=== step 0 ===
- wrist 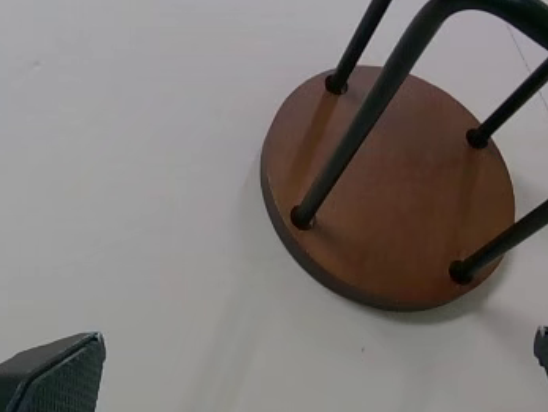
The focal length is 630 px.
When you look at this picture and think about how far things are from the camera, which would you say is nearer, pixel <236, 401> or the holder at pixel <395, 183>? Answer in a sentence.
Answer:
The nearer to the camera, of pixel <236, 401> and the holder at pixel <395, 183>, is pixel <236, 401>.
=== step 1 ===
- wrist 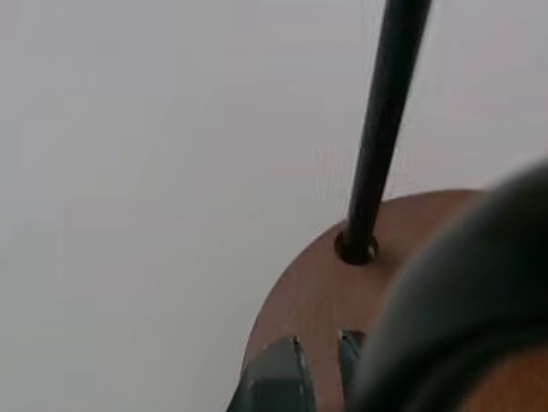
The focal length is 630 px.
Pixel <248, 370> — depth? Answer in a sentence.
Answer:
The distance between the camera and pixel <248, 370> comes out to 81 mm.
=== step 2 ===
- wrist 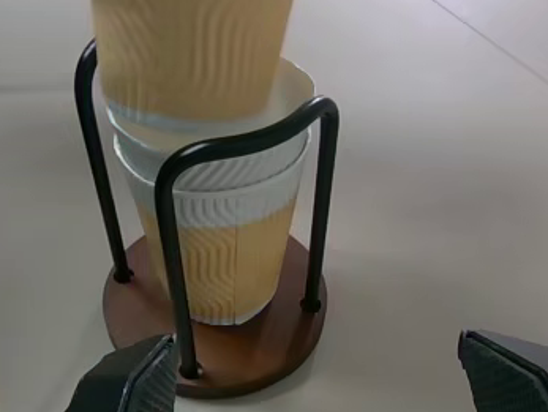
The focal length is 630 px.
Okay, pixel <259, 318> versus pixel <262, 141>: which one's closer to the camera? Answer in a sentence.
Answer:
Between pixel <262, 141> and pixel <259, 318>, the nearer to the camera turns out to be pixel <262, 141>.
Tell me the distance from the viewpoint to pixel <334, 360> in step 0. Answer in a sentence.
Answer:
From where the picture was taken, pixel <334, 360> in step 0 is about 212 mm away.
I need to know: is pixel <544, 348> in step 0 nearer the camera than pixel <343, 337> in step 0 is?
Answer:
yes
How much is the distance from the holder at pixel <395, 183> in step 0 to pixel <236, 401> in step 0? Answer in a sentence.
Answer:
The actual distance between the holder at pixel <395, 183> in step 0 and pixel <236, 401> in step 0 is close to 105 mm.
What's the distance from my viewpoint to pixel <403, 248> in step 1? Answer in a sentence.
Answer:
Pixel <403, 248> in step 1 is at a depth of 118 mm.
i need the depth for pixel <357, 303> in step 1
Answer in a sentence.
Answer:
The distance between the camera and pixel <357, 303> in step 1 comes out to 111 mm.
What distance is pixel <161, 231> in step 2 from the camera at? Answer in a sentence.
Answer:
From the lens, pixel <161, 231> in step 2 is about 205 mm away.
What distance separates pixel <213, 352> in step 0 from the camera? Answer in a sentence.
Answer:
From where the picture was taken, pixel <213, 352> in step 0 is about 201 mm away.
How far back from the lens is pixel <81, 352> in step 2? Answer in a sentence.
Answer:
Seen from the camera, pixel <81, 352> in step 2 lies at a depth of 268 mm.
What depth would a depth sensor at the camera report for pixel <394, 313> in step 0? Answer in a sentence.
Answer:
In camera coordinates, pixel <394, 313> in step 0 has a depth of 229 mm.
